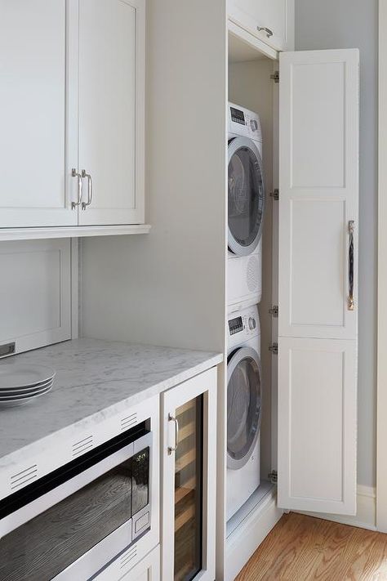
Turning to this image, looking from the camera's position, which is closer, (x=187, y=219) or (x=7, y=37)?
(x=7, y=37)

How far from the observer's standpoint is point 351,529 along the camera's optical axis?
3.02 metres

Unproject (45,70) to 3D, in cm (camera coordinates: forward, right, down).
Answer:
(191, -42, -63)

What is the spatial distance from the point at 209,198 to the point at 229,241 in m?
0.20

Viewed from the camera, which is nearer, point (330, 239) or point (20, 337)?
point (20, 337)

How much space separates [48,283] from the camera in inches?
96.4

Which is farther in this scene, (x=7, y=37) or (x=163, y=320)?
(x=163, y=320)

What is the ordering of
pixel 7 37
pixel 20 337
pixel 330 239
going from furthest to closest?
pixel 330 239 > pixel 20 337 > pixel 7 37

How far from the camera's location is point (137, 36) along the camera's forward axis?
2348mm

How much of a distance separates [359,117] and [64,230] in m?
1.56

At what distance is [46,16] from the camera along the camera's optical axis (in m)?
1.90

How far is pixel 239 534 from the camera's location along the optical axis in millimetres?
2617

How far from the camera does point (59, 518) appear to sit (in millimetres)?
1526

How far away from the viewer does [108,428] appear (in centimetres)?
170

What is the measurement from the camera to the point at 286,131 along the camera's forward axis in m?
2.81

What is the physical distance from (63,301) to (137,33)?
3.30ft

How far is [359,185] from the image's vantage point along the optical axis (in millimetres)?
2967

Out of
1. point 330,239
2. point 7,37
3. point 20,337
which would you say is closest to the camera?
point 7,37

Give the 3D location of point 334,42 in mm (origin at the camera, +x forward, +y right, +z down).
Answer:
(2967, 626, -1104)

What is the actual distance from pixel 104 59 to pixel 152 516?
4.72ft

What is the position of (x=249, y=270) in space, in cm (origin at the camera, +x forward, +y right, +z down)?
(277, 23, -8)

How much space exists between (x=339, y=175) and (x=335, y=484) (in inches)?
51.9

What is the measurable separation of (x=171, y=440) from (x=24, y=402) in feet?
1.73
